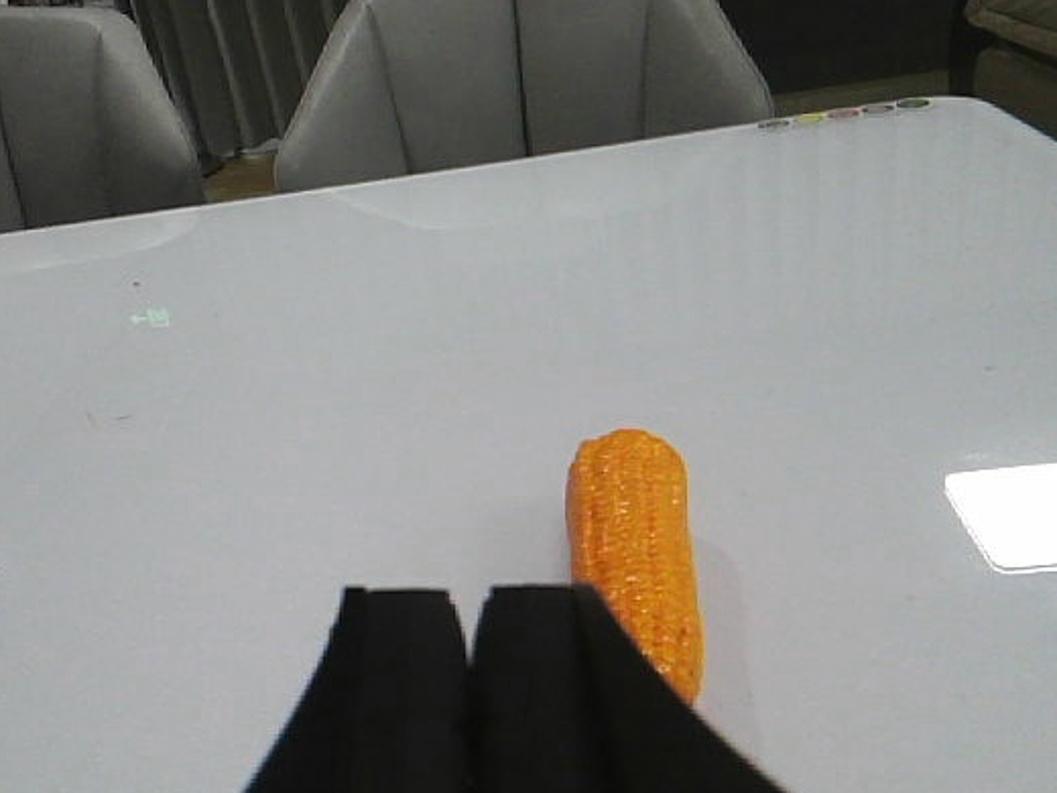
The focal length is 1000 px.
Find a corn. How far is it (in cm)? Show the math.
Position in the image: (637, 545)
Edge pixels: (572, 575), (693, 563)
Apparent size = √((693 - 572)² + (575 - 563)²) = 122 px
Physical size ≈ 4.1 cm
Distance = focal length · physical size / apparent size = 1000 · 4.1 / 122 = 33.6 cm
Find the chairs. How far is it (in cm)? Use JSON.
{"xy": [525, 51], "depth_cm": 103.3}
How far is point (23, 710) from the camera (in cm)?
36.9
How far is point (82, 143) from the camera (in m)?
1.171
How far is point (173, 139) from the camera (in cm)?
109.7
